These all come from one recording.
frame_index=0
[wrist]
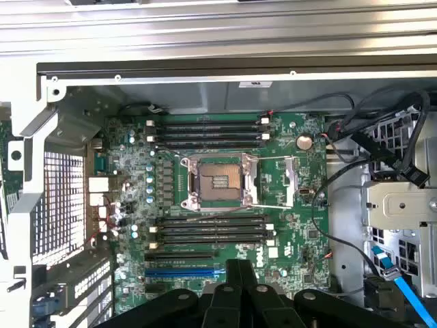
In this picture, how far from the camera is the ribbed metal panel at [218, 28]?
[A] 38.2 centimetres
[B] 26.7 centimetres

A

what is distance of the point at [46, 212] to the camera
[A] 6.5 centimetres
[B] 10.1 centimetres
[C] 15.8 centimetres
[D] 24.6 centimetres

D

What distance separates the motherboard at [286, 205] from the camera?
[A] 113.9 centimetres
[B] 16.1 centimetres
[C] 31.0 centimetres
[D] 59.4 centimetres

C

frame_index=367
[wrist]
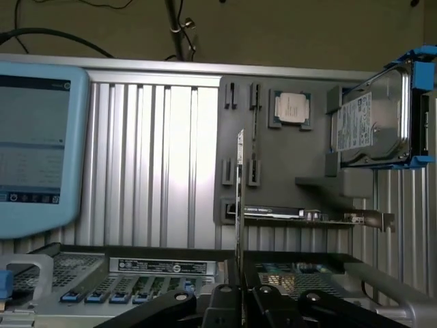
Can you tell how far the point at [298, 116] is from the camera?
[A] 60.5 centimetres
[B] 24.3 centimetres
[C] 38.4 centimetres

C

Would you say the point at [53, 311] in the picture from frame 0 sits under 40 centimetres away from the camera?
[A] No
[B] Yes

B

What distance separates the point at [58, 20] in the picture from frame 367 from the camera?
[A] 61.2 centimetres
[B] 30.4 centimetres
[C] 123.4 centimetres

C

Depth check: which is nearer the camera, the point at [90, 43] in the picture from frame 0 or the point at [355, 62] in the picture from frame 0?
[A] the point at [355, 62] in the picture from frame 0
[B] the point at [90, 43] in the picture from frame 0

A

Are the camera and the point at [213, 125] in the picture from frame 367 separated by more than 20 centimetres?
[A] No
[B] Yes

B

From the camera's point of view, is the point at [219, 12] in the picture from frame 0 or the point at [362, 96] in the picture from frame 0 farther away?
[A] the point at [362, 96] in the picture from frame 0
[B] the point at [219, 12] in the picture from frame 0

B

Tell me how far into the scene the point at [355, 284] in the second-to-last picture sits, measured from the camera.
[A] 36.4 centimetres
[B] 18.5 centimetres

A

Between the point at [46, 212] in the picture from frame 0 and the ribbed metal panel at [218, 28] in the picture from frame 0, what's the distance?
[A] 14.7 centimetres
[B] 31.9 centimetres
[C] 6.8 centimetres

B

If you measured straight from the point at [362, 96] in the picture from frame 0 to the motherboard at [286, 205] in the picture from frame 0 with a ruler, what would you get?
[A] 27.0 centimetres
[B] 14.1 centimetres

B

